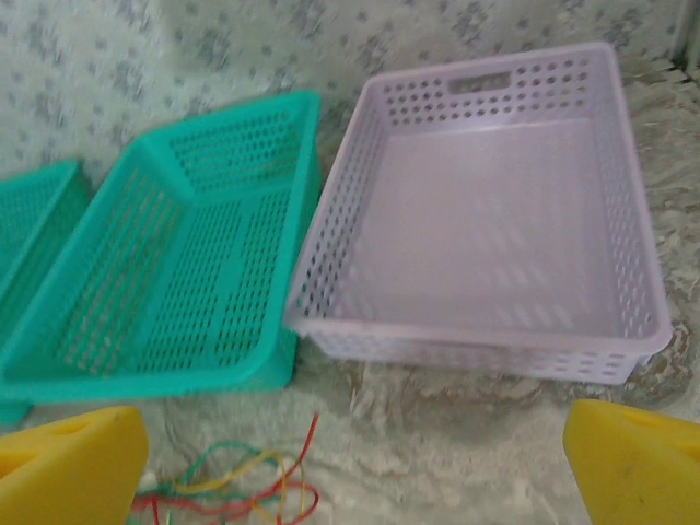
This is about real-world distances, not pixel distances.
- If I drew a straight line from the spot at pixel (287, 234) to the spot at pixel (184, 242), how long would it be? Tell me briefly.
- roughly 26.1cm
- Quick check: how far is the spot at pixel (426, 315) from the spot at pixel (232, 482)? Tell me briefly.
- ~21.2cm
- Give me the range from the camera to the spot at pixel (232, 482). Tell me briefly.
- Around 34.3cm.
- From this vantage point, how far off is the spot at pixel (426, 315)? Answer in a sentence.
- The camera is 38.0cm from the spot at pixel (426, 315).
